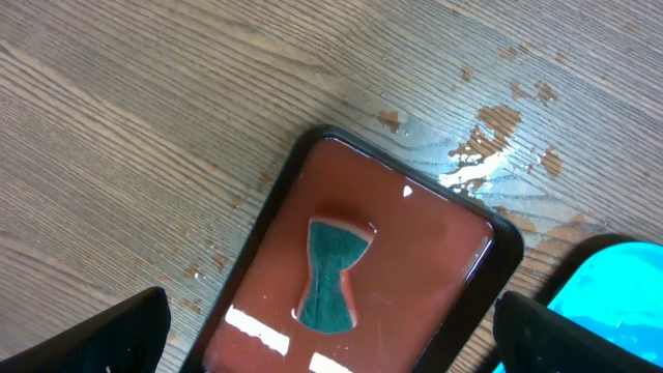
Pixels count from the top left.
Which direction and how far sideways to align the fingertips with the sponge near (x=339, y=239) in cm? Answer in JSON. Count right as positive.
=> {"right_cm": 0.5}
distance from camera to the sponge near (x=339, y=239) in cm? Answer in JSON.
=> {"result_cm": 26.4}
